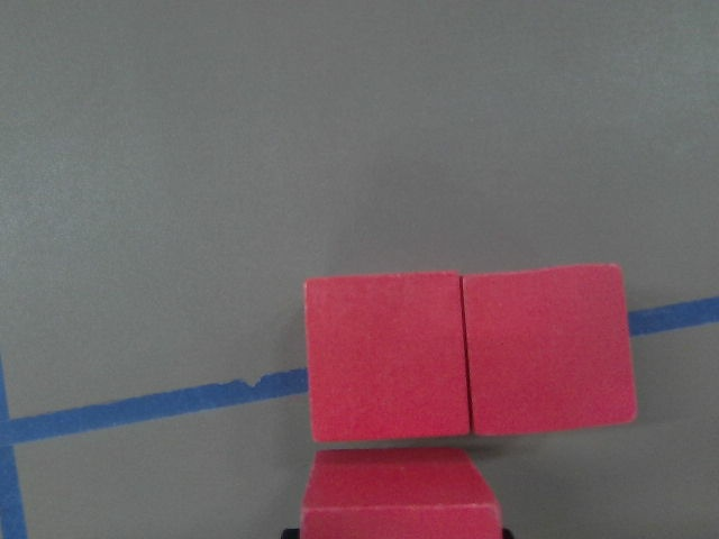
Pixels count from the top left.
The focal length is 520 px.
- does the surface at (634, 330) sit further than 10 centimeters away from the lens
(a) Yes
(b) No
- a
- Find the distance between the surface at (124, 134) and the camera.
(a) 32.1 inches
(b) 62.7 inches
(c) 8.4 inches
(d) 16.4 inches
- c
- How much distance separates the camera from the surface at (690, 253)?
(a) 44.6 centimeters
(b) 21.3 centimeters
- b
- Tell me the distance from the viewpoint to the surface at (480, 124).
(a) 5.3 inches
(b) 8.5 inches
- b
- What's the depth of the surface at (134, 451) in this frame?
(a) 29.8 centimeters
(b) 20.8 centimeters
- b
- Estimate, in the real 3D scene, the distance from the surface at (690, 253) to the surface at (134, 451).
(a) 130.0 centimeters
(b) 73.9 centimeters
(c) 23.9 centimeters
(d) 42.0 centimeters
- c
